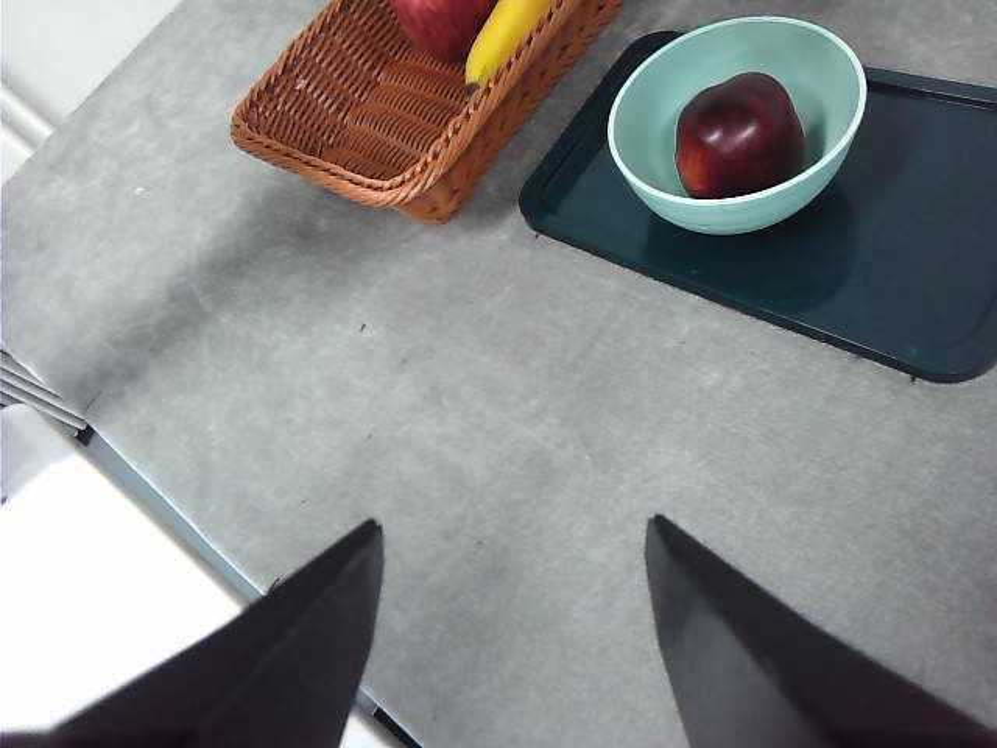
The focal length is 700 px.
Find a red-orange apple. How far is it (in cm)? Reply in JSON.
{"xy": [440, 24], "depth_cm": 47.9}
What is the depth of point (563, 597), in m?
0.320
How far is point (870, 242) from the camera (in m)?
0.347
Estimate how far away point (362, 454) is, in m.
0.394
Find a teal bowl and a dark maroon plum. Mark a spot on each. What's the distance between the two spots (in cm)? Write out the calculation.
Teal bowl: at (810, 70), depth ≈ 35.4 cm
Dark maroon plum: at (740, 136), depth ≈ 33.9 cm
Gap across the image ≈ 5.5 cm
Depth gap = 35.4 − 33.9 = 1.5 cm
Distance = √(gap across the image² + depth gap²) = √(5.5² + 1.5²) = 5.7 cm
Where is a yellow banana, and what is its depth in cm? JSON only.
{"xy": [502, 35], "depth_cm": 44.5}
